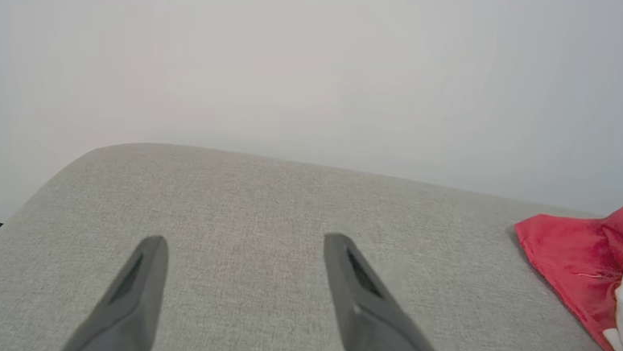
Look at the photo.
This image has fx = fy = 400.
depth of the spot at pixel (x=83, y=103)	56.6 cm.
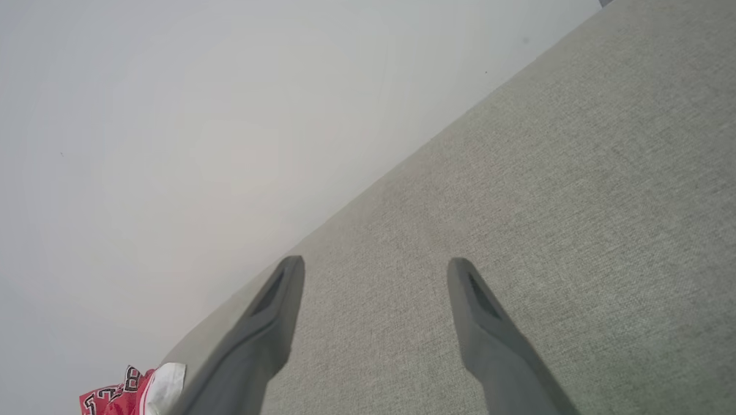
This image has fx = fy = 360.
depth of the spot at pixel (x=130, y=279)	75.7 cm.
